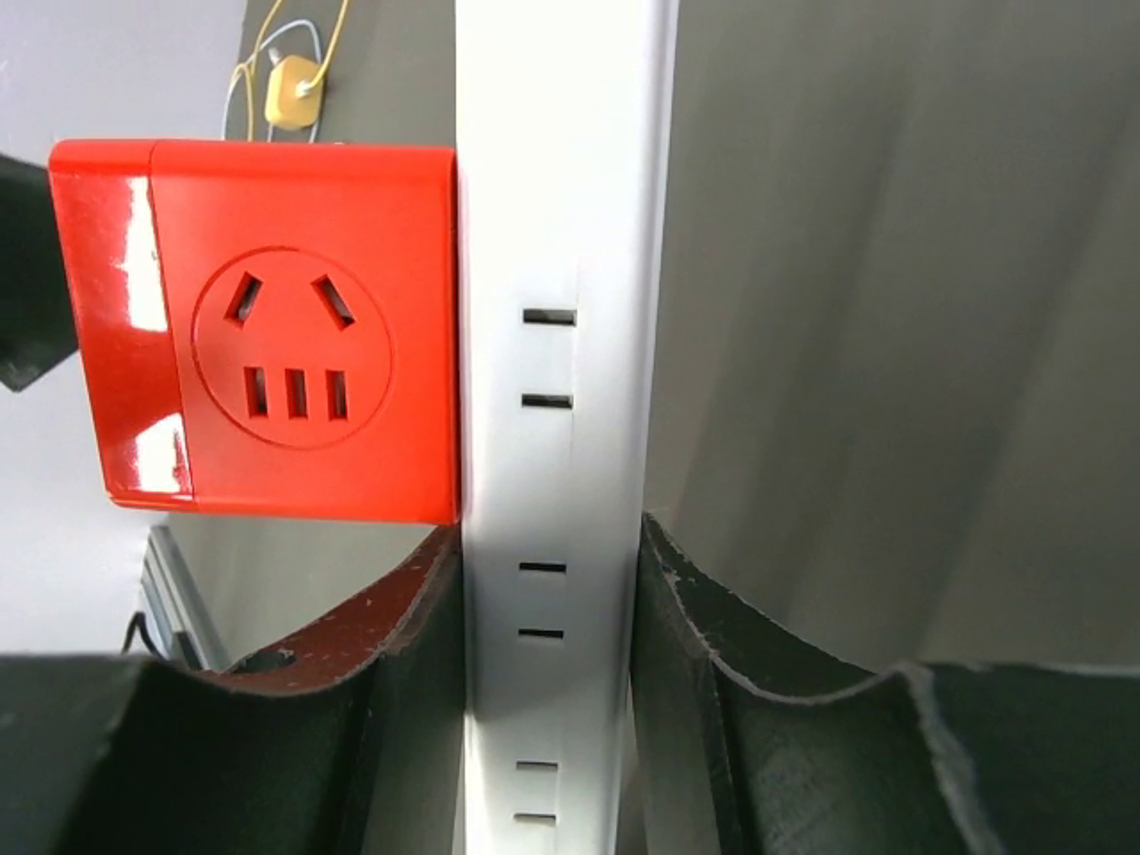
How wide do my fingers need to spread to hold the red plug, in millimetres? Tell me briefly.
Answer: Maybe 57 mm.
Guess how far the white strip is from the lens. [millimetres] Tell me briefly.
Answer: Maybe 100 mm.
Could you estimate how far the red plug is from the camera, in millimetres? Tell me briefly.
Answer: I'd say 104 mm.
